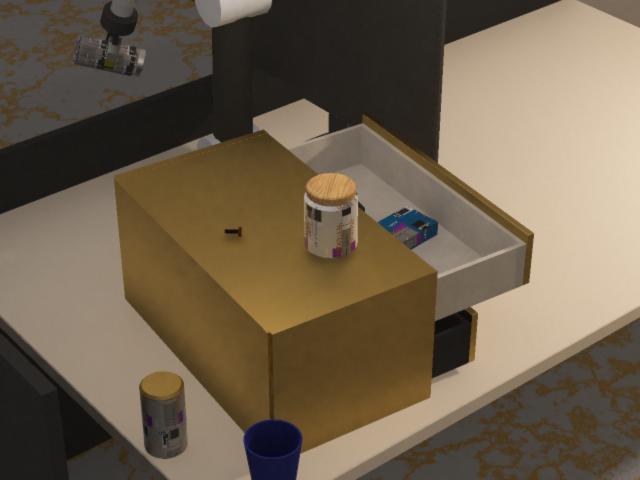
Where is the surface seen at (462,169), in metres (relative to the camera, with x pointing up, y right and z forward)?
(0.140, 0.284, 2.854)

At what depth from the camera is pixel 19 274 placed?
2554 mm

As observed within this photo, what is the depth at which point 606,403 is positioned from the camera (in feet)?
10.778

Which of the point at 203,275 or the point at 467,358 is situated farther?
the point at 467,358

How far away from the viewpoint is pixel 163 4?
5.084 metres

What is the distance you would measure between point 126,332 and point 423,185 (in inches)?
22.15

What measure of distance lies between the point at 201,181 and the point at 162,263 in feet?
0.521

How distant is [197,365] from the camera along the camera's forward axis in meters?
2.288

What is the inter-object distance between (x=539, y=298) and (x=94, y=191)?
89.2 cm

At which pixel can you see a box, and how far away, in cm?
[410,226], 239.3 cm

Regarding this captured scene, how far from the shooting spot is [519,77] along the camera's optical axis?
3.182 meters

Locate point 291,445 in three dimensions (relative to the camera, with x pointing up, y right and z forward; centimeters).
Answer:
(-29.8, -4.1, 207.9)

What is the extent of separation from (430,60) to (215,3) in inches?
15.17

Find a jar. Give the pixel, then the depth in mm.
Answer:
(330, 216), 2114 mm

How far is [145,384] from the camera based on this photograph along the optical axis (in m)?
2.110

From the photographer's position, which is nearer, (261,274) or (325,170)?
(261,274)

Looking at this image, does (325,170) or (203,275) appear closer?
(203,275)

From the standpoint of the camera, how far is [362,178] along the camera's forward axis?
2572mm

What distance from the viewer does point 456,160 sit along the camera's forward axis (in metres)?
2.883
